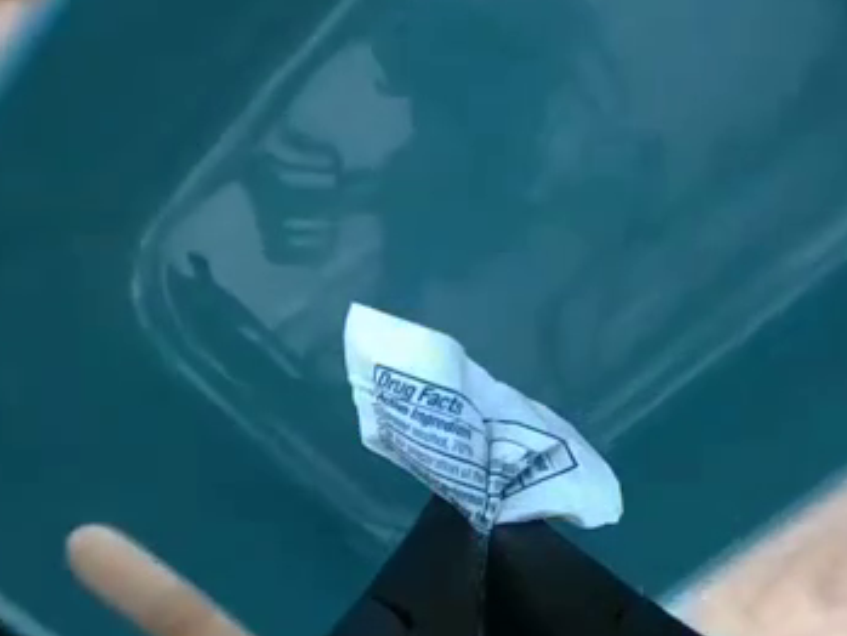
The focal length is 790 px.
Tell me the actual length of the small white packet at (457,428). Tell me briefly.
40 millimetres end to end.
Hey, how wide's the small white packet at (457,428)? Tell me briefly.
17 millimetres, roughly.
